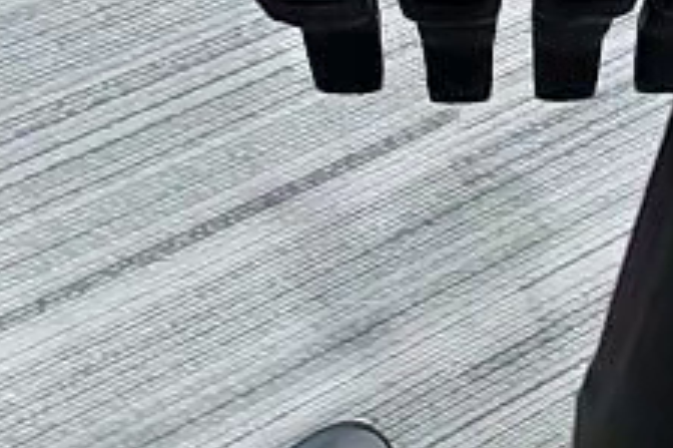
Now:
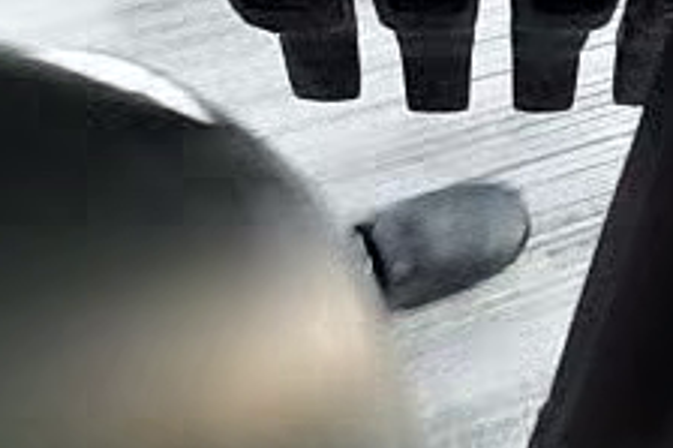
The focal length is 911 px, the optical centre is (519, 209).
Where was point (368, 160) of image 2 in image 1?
out of view
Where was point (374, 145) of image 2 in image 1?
out of view
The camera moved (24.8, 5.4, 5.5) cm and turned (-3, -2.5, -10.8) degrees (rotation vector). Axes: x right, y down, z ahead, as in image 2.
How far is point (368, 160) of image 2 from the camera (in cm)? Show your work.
Same point in image 1: out of view, so can't triangulate
Depth ≈ 58.8 cm
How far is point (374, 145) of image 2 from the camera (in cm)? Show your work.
Same point in image 1: out of view, so can't triangulate
Depth ≈ 59.0 cm
